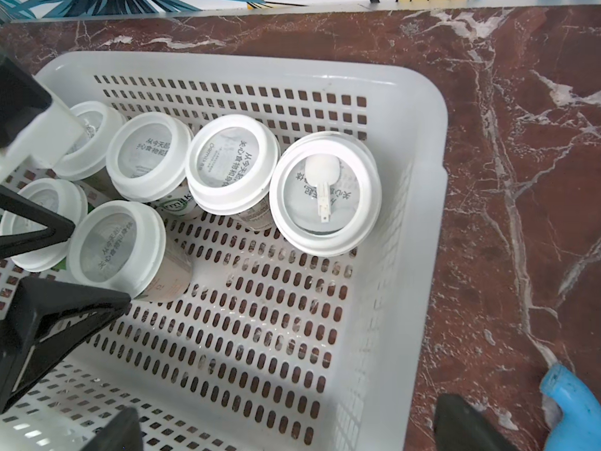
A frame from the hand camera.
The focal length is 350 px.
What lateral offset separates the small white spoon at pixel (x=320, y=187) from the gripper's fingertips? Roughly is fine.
right 2 cm
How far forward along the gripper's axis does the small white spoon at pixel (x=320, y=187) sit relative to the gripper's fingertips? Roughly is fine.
roughly 15 cm
